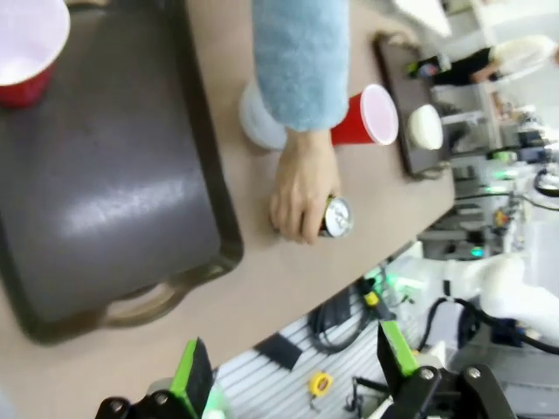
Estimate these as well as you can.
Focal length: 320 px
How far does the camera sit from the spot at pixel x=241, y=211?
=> Approximately 0.463 meters
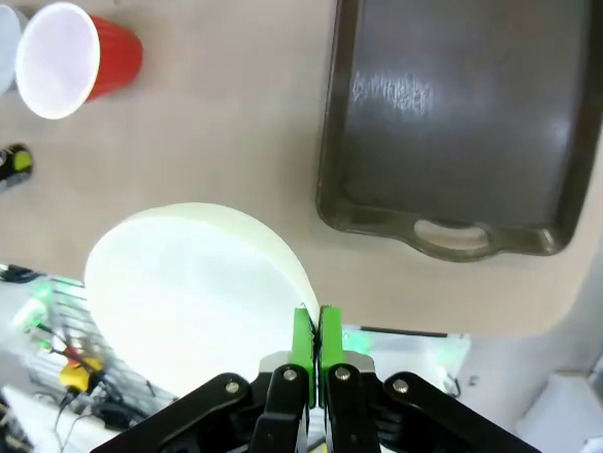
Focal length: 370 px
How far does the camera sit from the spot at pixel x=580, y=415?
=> Approximately 1.349 meters
